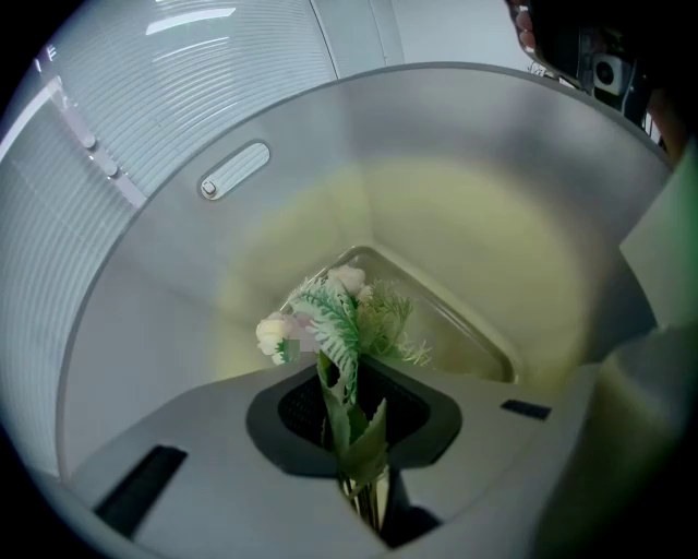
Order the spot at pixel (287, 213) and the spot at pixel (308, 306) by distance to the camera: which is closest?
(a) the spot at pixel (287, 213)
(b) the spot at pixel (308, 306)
b

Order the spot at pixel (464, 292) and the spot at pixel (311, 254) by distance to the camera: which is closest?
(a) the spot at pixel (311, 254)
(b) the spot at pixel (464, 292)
b

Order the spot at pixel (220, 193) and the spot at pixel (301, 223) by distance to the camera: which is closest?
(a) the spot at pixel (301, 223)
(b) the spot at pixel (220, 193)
b

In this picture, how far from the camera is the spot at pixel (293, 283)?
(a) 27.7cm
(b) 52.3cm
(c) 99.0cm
a

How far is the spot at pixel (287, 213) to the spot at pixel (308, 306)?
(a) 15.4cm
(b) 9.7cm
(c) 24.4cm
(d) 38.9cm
a

